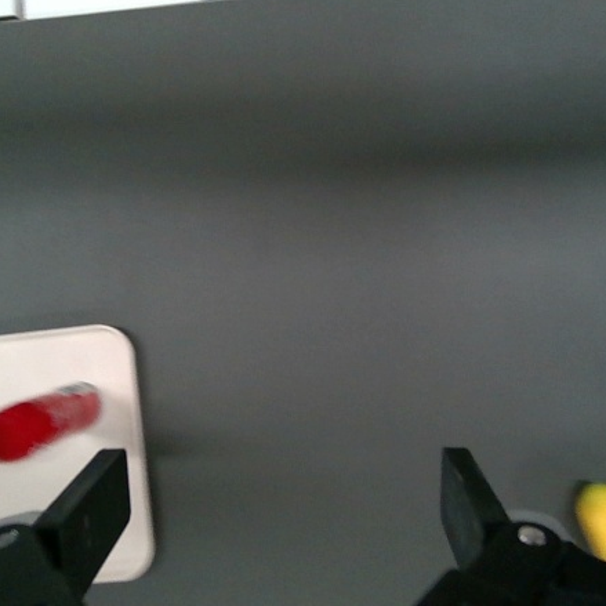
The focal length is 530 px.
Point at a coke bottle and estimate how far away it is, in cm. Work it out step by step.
Position in the image: (28, 425)
Opposite edges: (4, 409), (27, 455)
Size in the image = √((27 - 4)² + (455 - 409)²) = 51 px
Real size ≈ 4.3 cm
Depth = focal length × real size / size in the image = 530 × 4.3 / 51 = 44.7 cm
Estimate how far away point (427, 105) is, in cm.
54.8
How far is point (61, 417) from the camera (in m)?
0.48
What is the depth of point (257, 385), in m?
0.55
